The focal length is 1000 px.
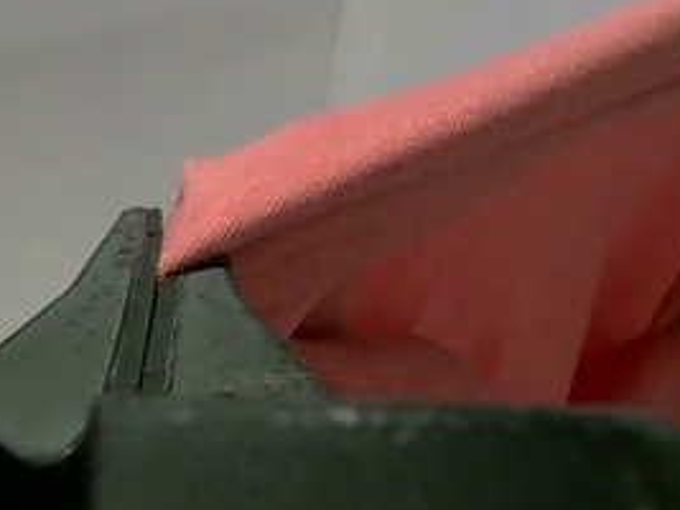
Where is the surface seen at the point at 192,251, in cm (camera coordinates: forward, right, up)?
(12.4, -1.8, 0.0)

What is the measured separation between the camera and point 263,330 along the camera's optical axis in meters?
0.099

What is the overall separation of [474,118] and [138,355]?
0.260 feet

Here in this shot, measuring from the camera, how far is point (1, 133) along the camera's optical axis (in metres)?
0.824

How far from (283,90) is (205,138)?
112 mm

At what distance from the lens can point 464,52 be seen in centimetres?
100.1

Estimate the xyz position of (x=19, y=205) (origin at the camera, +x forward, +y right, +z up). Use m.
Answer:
(0.877, -0.288, 0.043)

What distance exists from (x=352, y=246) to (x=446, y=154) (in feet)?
0.065

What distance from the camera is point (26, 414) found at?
76 mm

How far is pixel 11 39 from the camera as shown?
2.566ft

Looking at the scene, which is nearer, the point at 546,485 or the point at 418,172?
the point at 546,485

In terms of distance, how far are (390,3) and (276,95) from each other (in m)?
0.155

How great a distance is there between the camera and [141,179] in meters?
0.980

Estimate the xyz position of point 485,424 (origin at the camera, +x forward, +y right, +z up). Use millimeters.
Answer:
(36, 5, -6)

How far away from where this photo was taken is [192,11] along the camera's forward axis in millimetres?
916

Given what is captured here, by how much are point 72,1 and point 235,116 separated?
10.38 inches

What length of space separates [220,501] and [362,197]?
0.114 m

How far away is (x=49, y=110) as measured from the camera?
85.0cm

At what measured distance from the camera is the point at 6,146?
83.5 centimetres
